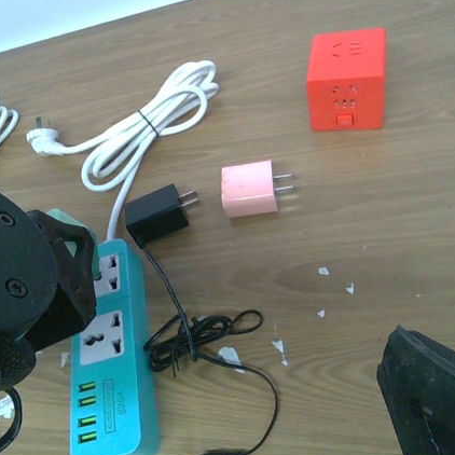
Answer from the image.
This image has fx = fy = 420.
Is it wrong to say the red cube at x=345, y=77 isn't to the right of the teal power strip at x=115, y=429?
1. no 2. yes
2
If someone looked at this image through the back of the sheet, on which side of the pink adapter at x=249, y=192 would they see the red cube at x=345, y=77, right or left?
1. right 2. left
2
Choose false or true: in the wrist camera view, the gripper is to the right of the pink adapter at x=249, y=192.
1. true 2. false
2
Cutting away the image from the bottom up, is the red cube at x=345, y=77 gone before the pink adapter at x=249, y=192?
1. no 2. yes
1
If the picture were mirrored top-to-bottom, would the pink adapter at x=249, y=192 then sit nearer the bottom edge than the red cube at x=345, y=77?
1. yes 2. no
2
